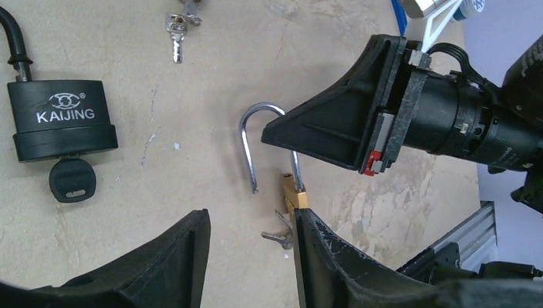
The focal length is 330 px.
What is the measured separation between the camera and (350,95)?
248 millimetres

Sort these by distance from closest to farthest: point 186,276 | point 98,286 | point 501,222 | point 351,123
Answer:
1. point 98,286
2. point 186,276
3. point 351,123
4. point 501,222

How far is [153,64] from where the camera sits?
267mm

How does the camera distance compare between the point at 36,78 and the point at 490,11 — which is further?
the point at 490,11

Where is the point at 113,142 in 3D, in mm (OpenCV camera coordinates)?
(-107, -8, 223)

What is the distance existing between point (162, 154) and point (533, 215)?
0.731m

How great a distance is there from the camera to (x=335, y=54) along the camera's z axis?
1.335ft

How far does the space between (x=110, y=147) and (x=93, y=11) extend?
10.4 cm

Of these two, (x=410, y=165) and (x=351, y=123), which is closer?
(x=351, y=123)

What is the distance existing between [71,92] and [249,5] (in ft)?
0.633

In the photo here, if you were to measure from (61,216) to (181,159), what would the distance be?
0.314 feet

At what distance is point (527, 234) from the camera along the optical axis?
0.666 m

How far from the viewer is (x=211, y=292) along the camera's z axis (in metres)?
0.293

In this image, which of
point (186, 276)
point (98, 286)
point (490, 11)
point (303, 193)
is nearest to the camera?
point (98, 286)

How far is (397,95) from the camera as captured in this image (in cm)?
23.1

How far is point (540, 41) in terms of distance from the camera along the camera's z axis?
0.197 meters

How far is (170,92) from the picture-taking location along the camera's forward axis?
27.5 cm

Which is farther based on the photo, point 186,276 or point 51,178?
point 51,178

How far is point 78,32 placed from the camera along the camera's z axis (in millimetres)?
234

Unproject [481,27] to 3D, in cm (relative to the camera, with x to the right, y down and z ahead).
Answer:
(41.9, -25.2, 65.7)

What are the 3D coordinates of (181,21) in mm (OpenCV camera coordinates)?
(-76, -112, 279)

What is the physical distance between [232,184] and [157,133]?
0.275ft

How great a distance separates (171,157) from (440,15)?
0.224 m
